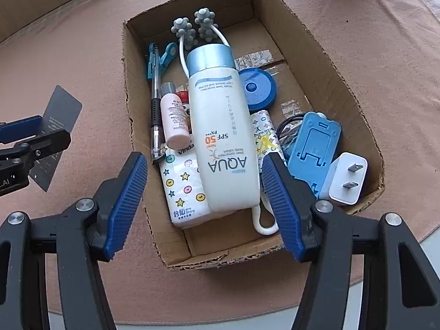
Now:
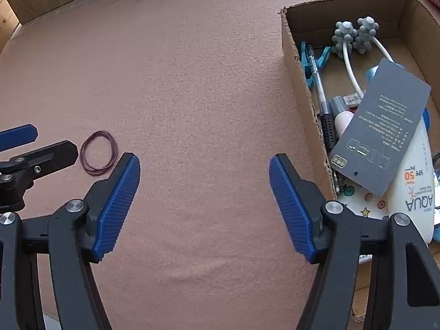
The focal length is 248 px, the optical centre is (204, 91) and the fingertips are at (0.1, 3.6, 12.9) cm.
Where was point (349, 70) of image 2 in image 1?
[182, 59]
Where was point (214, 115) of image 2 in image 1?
[93, 114]
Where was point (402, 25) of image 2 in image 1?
[255, 6]
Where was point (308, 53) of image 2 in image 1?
[154, 52]
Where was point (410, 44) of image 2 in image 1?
[265, 21]
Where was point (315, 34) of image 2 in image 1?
[166, 34]
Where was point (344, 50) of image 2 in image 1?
[180, 43]
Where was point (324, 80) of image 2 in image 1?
[169, 72]
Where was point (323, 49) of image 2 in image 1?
[167, 46]
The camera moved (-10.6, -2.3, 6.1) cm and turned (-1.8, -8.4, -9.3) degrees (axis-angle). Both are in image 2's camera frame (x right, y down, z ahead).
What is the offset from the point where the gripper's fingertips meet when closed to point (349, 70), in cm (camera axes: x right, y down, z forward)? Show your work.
Match in image 1: (182, 59)
Lens distortion: too large to triangulate
Estimated depth: about 18.8 cm
Right of the camera: about 12.6 cm
Down from the camera: about -1.9 cm
Offset = (right, down, depth) - fingertips = (12.6, -1.9, 18.8) - (0.1, 3.6, 12.9) = (12.5, -5.5, 5.9) cm
Would closing now pinch that exact spot? no
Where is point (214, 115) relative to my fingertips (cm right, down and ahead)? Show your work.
Match in image 1: (93, 114)
Lens distortion: too large to triangulate
Estimated depth: about 24.1 cm
Right of the camera = (x - centre x) * depth / focal length = (214 - 204) * 24.1 / 248 = 1.0 cm
Down from the camera = (y - centre y) * depth / focal length = (115 - 91) * 24.1 / 248 = 2.3 cm
Offset = (right, down, depth) - fingertips = (1.0, 2.3, 24.1) - (0.1, 3.6, 12.9) = (0.9, -1.3, 11.2) cm
Would closing now pinch that exact spot? no
